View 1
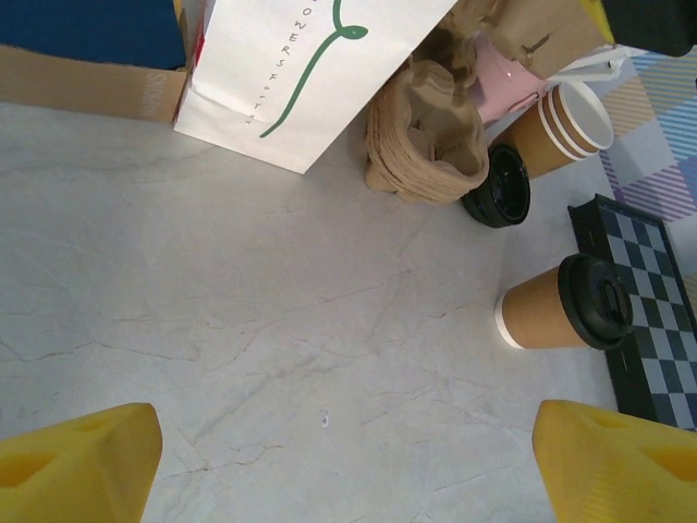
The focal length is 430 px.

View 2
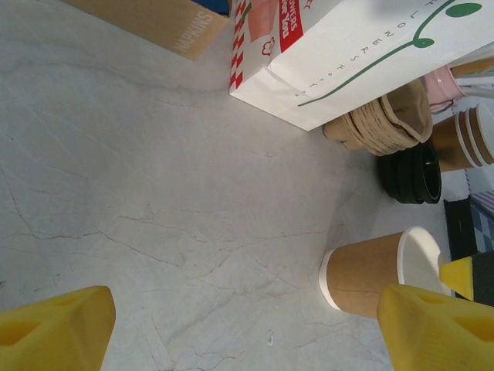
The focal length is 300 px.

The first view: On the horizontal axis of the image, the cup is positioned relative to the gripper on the right.
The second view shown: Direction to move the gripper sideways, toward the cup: right.
